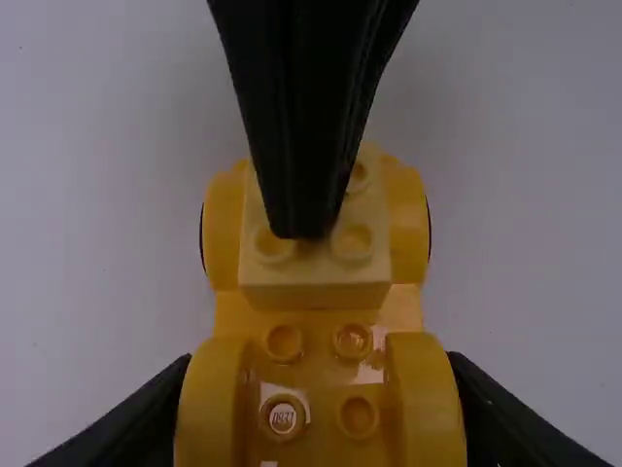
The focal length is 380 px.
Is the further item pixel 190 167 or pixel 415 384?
pixel 190 167

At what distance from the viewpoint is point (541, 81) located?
0.496 feet

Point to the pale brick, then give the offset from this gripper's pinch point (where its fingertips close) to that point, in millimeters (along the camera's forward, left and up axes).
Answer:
(316, 284), offset (-18, 1, 25)

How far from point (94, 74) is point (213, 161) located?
7.1 cm

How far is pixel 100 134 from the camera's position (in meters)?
0.14

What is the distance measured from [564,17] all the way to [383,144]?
0.11 m

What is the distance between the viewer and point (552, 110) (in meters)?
0.14

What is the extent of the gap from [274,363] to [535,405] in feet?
0.23

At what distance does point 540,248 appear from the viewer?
0.391 feet

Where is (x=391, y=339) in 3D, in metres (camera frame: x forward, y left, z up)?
(0.083, -0.016, -0.022)

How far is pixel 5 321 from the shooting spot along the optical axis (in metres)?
0.11

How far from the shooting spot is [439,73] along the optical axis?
15.4 cm

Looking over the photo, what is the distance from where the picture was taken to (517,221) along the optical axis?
4.86 inches

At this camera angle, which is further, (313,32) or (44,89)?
(44,89)

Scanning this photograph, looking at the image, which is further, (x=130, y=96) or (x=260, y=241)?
(x=130, y=96)

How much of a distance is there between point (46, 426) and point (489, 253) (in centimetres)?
13.4

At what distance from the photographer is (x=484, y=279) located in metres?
0.12

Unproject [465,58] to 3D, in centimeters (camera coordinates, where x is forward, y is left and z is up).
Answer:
(15.7, -6.1, 7.4)
